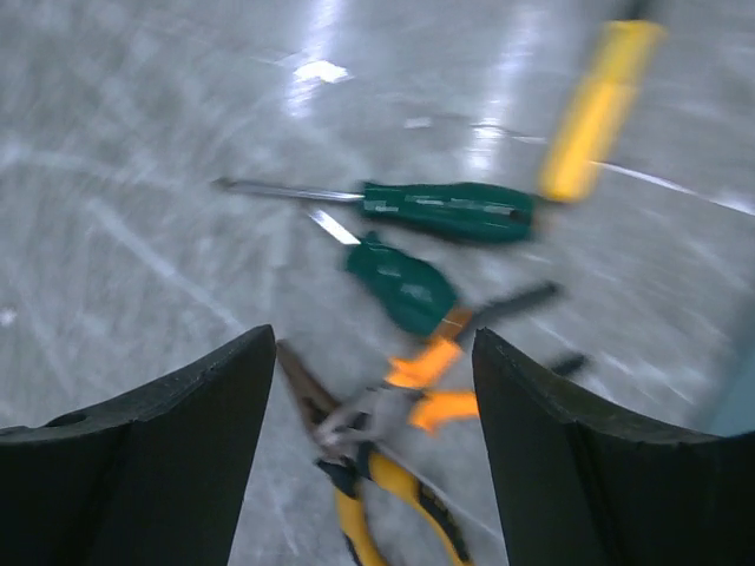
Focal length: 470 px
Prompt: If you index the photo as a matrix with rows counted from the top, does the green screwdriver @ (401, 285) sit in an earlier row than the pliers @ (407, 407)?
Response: Yes.

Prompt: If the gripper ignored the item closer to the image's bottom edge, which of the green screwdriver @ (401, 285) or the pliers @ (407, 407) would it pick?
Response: The green screwdriver.

